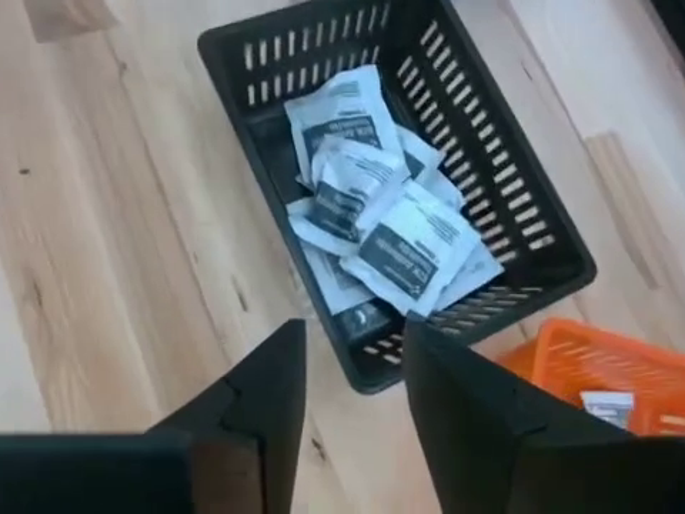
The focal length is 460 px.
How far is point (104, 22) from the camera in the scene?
0.23 meters

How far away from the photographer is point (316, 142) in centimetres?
22.3

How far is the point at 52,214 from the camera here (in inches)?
7.95

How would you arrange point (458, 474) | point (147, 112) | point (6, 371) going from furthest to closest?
point (147, 112), point (6, 371), point (458, 474)

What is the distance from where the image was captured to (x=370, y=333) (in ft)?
0.68

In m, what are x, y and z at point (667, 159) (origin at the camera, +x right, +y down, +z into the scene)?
(0.188, -0.057, 0.281)

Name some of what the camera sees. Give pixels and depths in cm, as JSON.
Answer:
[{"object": "black basket", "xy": [504, 193], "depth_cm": 21.3}]

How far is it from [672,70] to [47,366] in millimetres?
382

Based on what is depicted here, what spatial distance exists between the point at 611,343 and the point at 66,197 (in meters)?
0.24

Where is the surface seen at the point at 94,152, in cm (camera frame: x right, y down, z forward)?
(-11.8, -5.0, 21.3)

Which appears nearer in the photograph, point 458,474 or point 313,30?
point 458,474

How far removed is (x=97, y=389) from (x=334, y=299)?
10.9cm

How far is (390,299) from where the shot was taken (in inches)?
8.16

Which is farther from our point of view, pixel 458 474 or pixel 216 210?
pixel 216 210

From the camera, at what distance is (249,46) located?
19.1 cm

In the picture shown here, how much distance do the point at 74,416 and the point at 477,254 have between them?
7.57 inches

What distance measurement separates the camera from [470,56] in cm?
20.3

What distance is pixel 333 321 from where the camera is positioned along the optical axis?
0.17 metres
